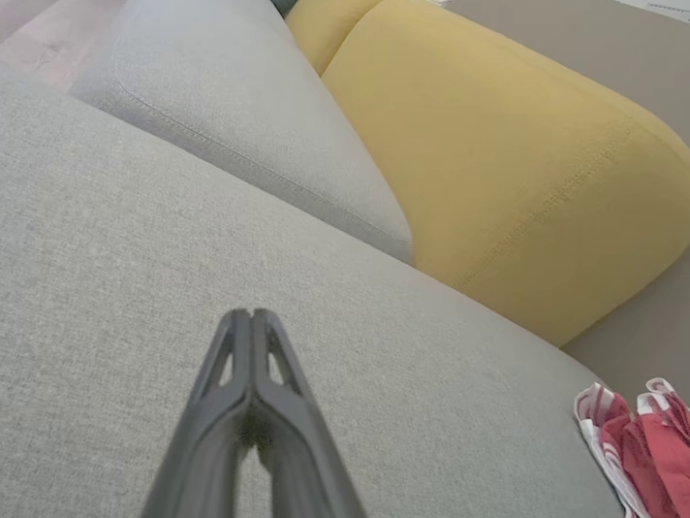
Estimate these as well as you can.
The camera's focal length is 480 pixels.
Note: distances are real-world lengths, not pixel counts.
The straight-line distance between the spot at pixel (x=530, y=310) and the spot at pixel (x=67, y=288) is 0.77 m.
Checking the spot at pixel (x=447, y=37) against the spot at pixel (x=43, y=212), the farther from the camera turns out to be the spot at pixel (x=447, y=37).
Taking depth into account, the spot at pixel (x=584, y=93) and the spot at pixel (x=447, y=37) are 0.43 m apart.
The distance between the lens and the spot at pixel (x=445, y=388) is 0.37 m.
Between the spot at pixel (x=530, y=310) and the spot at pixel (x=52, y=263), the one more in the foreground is the spot at pixel (x=52, y=263).
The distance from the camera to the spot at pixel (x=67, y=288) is 0.21 m.
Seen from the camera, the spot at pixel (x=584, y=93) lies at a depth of 0.80 m.
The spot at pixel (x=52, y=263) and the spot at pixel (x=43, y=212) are 0.04 m apart.
